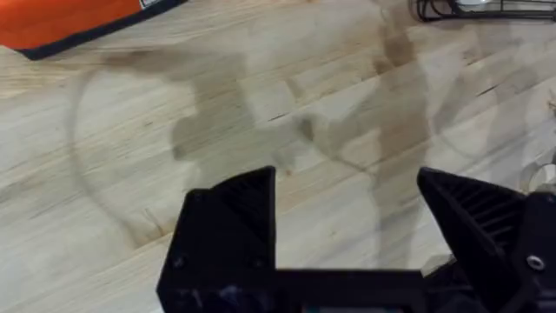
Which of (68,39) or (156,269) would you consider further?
(156,269)

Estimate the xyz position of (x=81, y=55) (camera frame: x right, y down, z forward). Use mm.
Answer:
(-233, -125, 379)

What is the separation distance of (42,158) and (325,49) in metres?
0.402

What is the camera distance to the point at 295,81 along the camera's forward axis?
46.6cm

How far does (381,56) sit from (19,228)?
0.552 meters

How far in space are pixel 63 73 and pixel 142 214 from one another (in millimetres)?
195

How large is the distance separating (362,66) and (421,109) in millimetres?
136

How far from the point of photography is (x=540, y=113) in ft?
2.081

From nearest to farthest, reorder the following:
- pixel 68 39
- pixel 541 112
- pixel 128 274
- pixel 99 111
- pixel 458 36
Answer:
pixel 68 39 → pixel 99 111 → pixel 128 274 → pixel 458 36 → pixel 541 112

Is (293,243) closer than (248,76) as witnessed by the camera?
No

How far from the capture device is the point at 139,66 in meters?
0.400

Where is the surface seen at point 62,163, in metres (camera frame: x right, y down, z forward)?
(-0.260, 0.004, 0.386)

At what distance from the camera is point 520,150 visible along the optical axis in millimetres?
631

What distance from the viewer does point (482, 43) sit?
1.854 ft

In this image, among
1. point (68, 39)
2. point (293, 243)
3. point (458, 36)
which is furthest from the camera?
point (458, 36)

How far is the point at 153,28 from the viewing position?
0.400 meters

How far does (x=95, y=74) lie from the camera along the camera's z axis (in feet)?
1.266

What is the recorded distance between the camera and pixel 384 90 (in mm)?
514

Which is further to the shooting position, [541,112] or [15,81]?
[541,112]

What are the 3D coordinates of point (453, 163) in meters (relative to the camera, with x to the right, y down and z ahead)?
(0.327, 0.006, 0.579)

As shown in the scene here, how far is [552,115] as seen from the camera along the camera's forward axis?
0.646 meters

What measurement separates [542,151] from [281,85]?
58.2cm

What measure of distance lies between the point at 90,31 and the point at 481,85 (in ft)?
2.052
